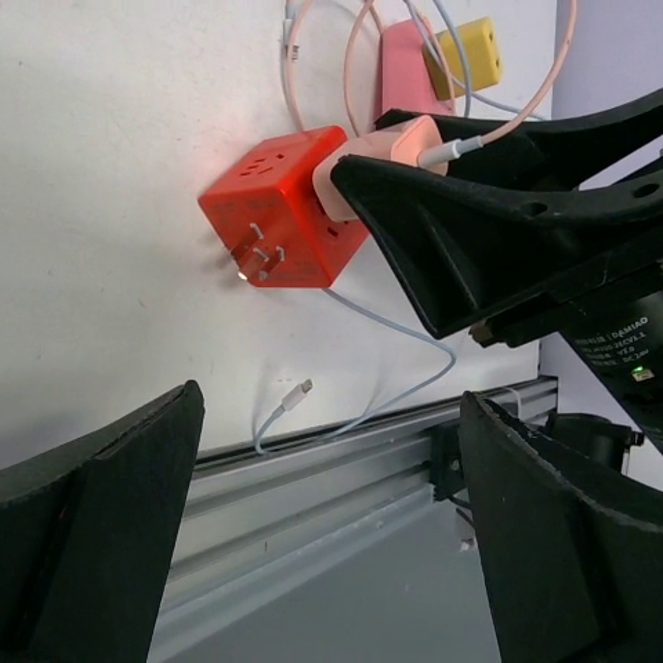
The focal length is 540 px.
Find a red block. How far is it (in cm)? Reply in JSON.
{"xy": [264, 210], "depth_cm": 25.1}
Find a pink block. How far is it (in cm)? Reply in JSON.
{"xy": [405, 86], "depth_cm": 37.1}
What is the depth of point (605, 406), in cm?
76.6
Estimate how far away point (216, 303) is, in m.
0.29
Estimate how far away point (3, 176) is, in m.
0.20
